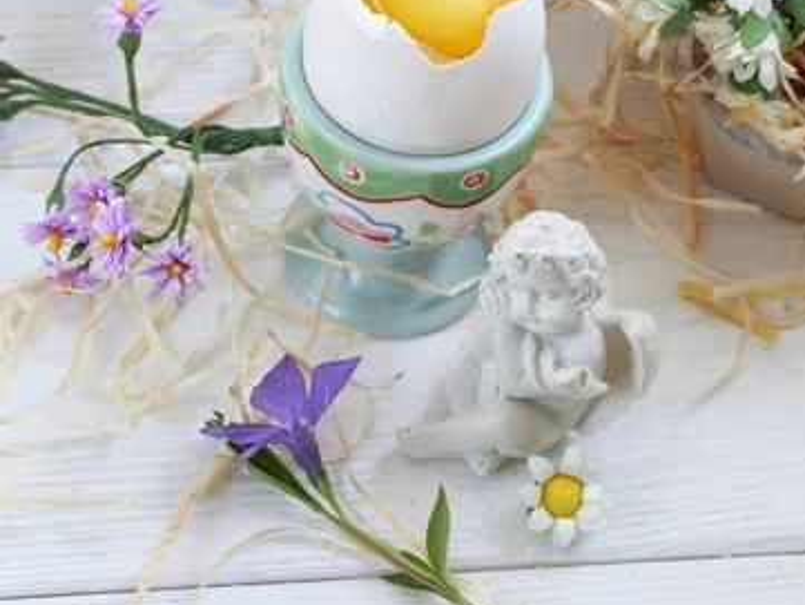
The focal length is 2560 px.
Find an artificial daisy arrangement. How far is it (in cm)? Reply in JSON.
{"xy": [121, 202], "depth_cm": 52.4}
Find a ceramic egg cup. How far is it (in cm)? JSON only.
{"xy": [393, 213], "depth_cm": 50.2}
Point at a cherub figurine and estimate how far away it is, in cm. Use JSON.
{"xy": [536, 353], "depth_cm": 49.2}
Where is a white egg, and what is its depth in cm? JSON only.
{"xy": [411, 65], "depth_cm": 47.5}
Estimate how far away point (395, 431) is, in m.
0.523
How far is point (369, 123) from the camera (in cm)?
48.8
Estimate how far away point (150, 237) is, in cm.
52.9
